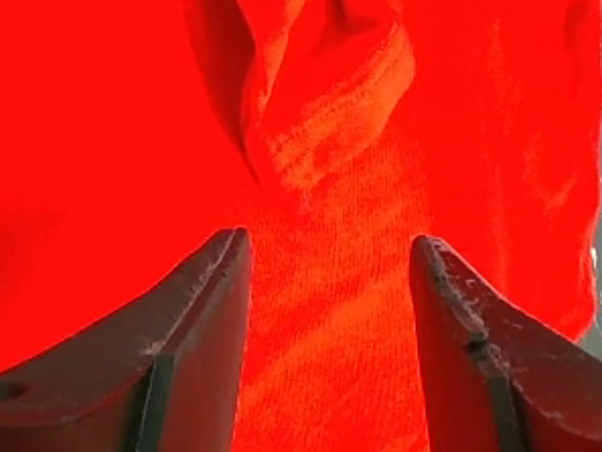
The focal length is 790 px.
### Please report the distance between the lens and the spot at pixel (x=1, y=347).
Roughly 6.3 in.

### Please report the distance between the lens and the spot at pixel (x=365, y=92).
Roughly 8.7 in.

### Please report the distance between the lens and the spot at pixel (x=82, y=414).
Roughly 2.5 in.

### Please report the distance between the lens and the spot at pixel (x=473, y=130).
Roughly 11.2 in.

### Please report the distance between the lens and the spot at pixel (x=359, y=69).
Roughly 8.5 in.

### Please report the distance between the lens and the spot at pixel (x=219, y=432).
Roughly 4.8 in.

